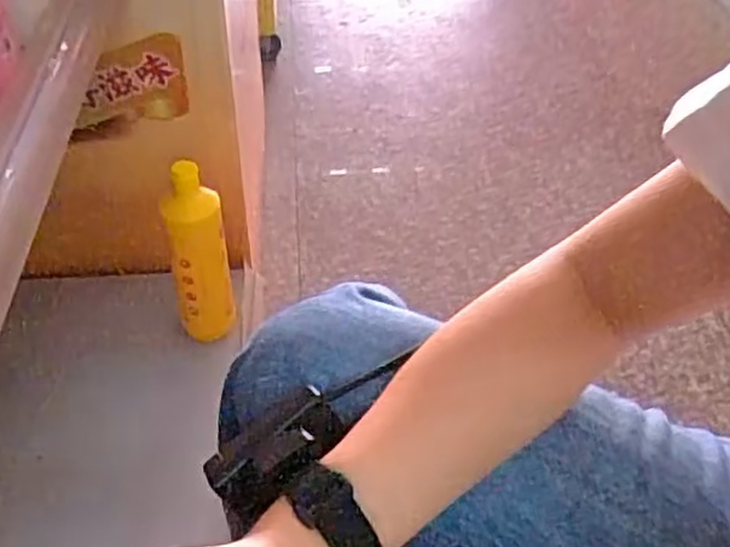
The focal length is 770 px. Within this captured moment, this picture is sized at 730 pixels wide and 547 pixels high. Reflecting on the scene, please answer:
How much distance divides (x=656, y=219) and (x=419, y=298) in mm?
818

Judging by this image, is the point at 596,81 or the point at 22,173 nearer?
the point at 22,173

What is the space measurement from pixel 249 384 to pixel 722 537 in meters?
0.273

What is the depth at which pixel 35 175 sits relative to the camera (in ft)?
2.758

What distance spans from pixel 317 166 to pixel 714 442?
3.619 feet

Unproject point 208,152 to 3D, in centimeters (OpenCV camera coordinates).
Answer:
(-19.6, -15.2, 95.0)

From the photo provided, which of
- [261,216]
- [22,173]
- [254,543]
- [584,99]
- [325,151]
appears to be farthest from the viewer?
[584,99]

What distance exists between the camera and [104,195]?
2.993ft

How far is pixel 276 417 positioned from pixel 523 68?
1.585 m

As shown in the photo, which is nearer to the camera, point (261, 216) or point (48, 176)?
point (48, 176)

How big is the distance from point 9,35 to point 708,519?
1.612 ft

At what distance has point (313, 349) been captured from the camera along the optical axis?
0.428m

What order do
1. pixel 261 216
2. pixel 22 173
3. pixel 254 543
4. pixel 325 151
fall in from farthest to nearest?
pixel 325 151, pixel 261 216, pixel 22 173, pixel 254 543

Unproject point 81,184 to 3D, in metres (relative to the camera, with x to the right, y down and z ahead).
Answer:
(-0.333, -0.105, 0.887)

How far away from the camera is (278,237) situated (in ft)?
4.230

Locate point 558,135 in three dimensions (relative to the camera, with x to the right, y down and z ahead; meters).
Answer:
(0.399, -0.285, 1.589)

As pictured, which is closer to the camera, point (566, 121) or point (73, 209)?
point (73, 209)

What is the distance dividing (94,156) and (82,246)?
0.437 ft

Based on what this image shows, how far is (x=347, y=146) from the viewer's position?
1536 millimetres

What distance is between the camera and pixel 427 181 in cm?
144.2

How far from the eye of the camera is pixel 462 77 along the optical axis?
176.0 cm

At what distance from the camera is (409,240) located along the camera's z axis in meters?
1.295

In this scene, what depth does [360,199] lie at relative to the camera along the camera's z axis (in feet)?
4.507
